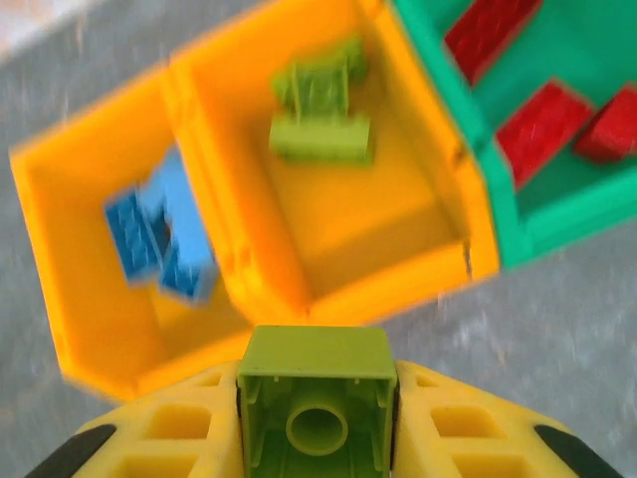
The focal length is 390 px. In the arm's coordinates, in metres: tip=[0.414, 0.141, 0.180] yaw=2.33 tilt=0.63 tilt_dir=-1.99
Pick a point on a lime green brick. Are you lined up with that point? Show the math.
Lime green brick: pixel (317, 373)
Spot straight below the gripper: (324, 382)
Gap right in the image ≈ 0.003 m
Gap up in the image ≈ 0.006 m
Image right, in the arm's axes = (cos(yaw), sin(yaw)) = (cos(2.33), sin(2.33)) = (-0.688, 0.725)
Image up, in the arm's axes = (-sin(yaw), cos(yaw)) = (-0.725, -0.688)
Move = gap right × image right + gap up × image up = 0.003 × (-0.688, 0.725) + 0.006 × (-0.725, -0.688) = (-0.006, -0.002) m
Target = tip + move = (0.414, 0.141) + (-0.006, -0.002) = (0.408, 0.139) m
Length of the move = √((-0.006)² + (-0.002)²) = 0.006 m
Lined up (within 0.02 m)? 0.006 < 0.02, so yes
